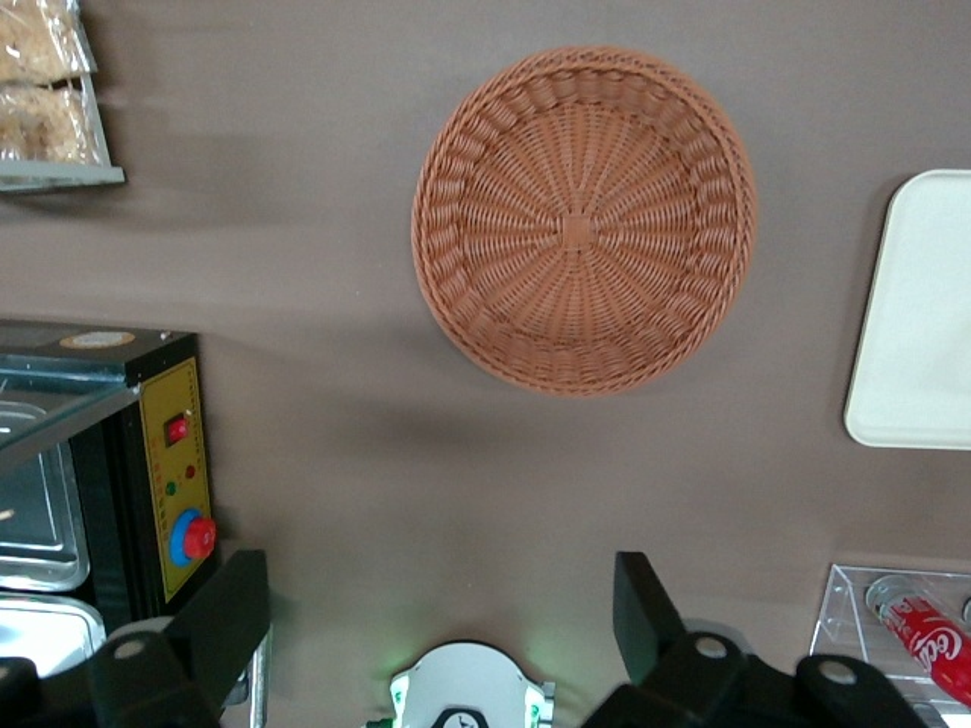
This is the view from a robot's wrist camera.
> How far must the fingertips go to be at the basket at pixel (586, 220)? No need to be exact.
44 centimeters
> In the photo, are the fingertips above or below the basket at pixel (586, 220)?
below
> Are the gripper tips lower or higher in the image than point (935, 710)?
higher
